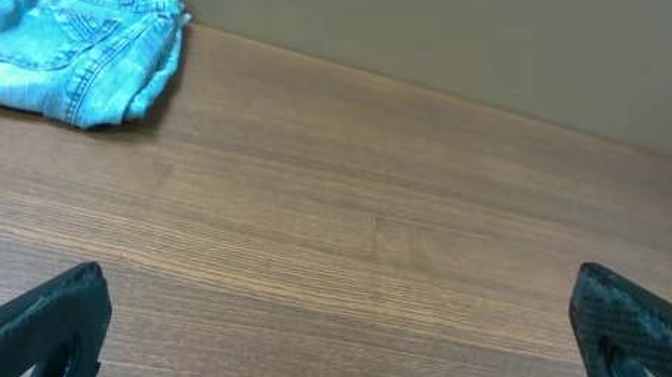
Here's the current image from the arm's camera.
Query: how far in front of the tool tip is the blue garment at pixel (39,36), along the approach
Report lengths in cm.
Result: 34.2
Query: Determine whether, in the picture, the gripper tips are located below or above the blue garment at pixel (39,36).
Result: below
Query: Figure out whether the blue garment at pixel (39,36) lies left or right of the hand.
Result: left
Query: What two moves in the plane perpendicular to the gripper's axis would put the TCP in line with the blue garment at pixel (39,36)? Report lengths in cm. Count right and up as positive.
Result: [-27.3, -4.9]
